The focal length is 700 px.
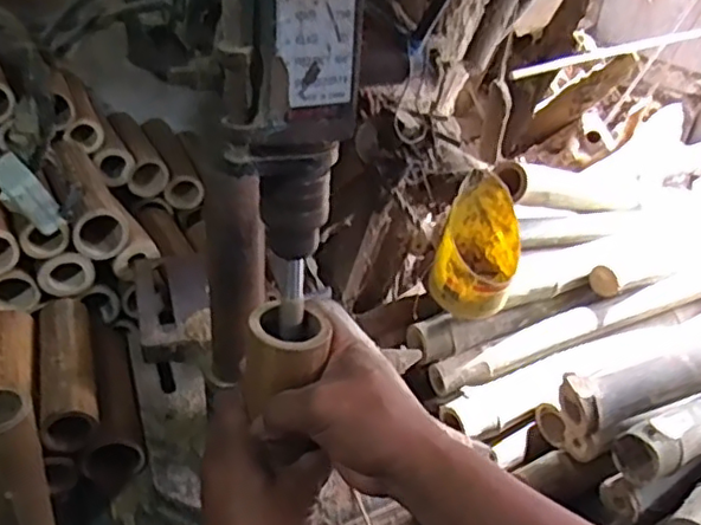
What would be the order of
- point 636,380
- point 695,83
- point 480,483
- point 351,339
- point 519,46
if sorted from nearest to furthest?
point 480,483 < point 351,339 < point 636,380 < point 519,46 < point 695,83

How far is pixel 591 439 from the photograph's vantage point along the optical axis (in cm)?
83.5

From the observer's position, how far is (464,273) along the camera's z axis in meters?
0.765

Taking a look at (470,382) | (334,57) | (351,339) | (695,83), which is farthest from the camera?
(695,83)

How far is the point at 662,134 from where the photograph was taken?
5.337 feet

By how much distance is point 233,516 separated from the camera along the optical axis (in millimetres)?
441

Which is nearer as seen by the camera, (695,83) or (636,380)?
(636,380)

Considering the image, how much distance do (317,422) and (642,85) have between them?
6.351 ft

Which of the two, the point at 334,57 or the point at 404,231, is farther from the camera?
the point at 404,231

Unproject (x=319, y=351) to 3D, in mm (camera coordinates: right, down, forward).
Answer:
(-20, 56, 438)

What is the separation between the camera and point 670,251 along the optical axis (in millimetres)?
1881

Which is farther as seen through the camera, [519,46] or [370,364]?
[519,46]

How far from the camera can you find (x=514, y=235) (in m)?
0.807

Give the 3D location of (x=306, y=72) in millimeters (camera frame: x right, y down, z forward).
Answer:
(-22, -95, 350)

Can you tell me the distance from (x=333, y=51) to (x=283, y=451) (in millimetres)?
269

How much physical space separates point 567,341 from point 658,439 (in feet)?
0.838

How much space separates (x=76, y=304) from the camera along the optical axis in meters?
0.747

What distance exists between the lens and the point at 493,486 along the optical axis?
40.0cm

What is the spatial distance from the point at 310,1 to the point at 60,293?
1.724 ft

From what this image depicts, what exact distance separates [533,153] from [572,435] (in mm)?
839

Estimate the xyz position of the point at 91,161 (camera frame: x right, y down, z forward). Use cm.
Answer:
(-31.6, -12.4, 85.4)

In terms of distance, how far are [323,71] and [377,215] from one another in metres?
0.498

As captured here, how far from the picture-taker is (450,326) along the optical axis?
938 mm
